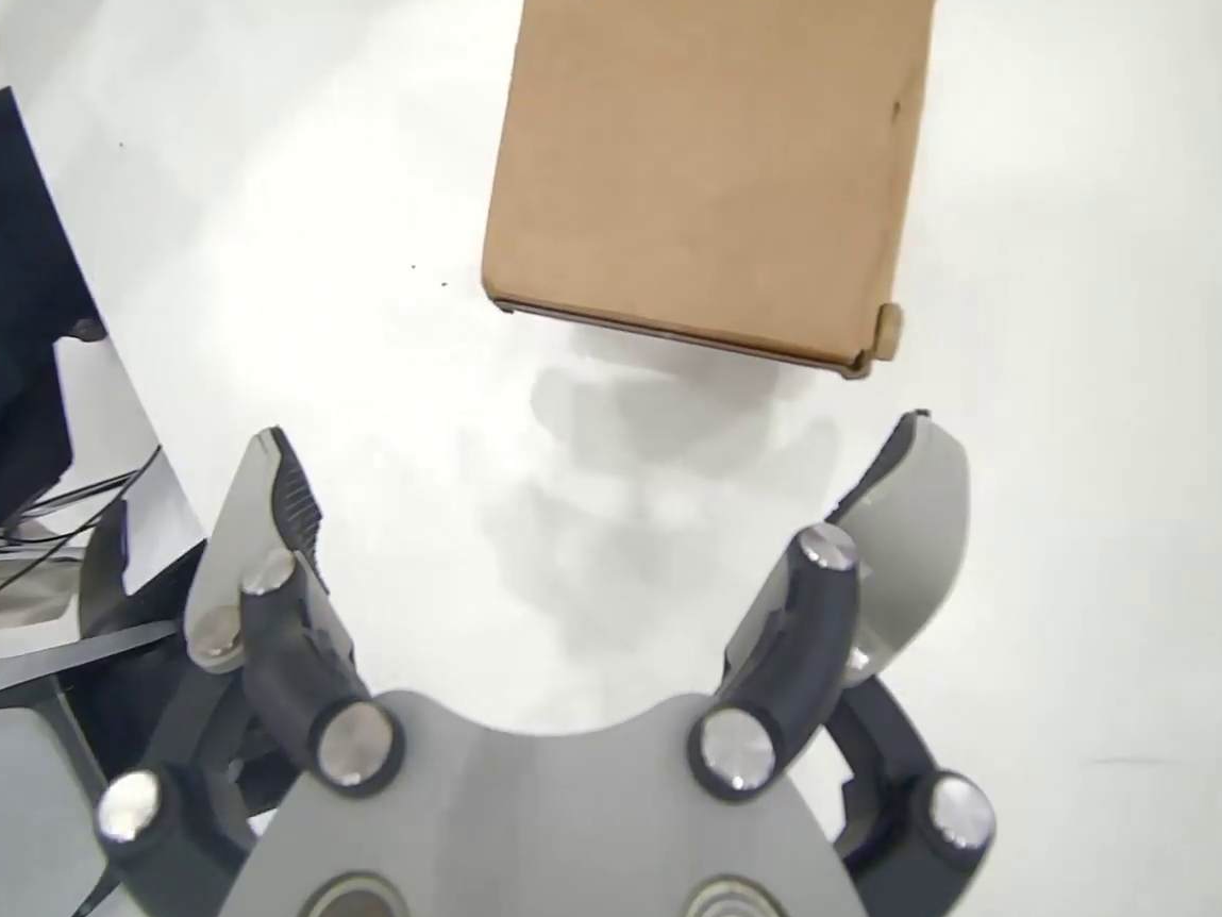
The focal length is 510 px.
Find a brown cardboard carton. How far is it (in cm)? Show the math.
Position in the image: (716, 102)
Opposite edges: (509, 98), (913, 153)
Size in the image = √((913 − 509)² + (153 − 98)²) = 408 px
Physical size ≈ 7.9 cm
Distance = focal length × physical size ÷ size in the image = 510 × 7.9 ÷ 408 = 9.9 cm
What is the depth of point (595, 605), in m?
0.195
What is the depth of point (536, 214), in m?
0.106
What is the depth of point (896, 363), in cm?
15.9
